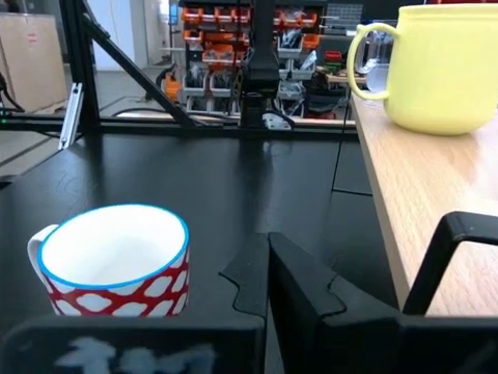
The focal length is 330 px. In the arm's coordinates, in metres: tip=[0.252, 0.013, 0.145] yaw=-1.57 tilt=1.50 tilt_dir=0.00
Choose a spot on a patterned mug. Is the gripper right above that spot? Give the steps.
Patterned mug: pixel (110, 258)
Where the gripper would land: below the picture
Offset right in the picture ≈ -0.092 m
Offset up in the picture ≈ 0.091 m
Picture right, in the arm's axes = (cos(yaw), sin(yaw)) = (cos(-1.57), sin(-1.57)) = (0.001, -1.000)
Picture up, in the arm's axes = (-sin(yaw), cos(yaw)) = (1.000, 0.001)
Move = offset right × picture right + offset up × picture up = -0.092 × (0.001, -1.000) + 0.091 × (1.000, 0.001) = (0.091, 0.092) m
New position = tip + move = (0.252, 0.013) + (0.091, 0.092) = (0.343, 0.105) m
Distance to move = √(0.091² + 0.092²) = 0.129 m
Lined up (within 0.02 m)? 0.129 ≥ 0.02, so no
